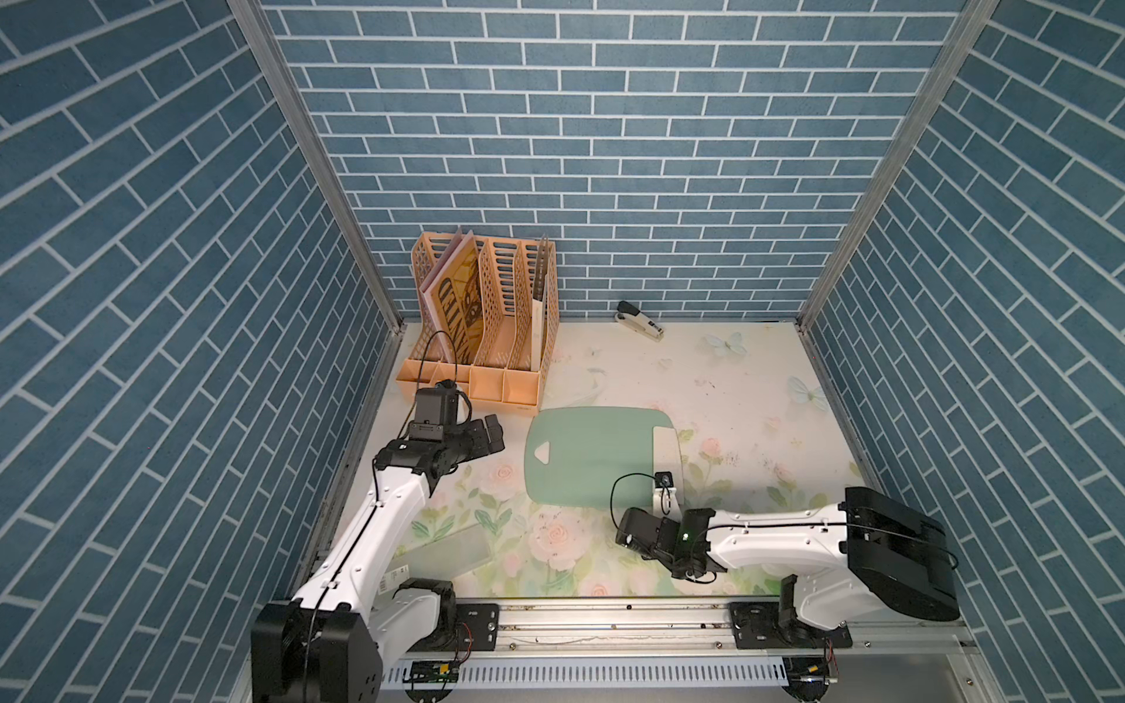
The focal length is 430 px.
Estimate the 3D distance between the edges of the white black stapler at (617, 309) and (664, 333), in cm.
14.8
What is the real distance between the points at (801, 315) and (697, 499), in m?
0.68
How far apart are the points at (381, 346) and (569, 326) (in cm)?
53.7
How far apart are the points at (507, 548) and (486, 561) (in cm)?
4.7
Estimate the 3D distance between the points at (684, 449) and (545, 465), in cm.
31.7
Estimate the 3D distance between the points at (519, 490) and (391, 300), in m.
0.66
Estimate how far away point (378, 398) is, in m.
1.09
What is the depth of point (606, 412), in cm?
105.4
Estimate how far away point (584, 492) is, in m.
0.92
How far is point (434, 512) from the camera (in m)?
0.89
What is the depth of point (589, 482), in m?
0.93
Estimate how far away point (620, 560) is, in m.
0.83
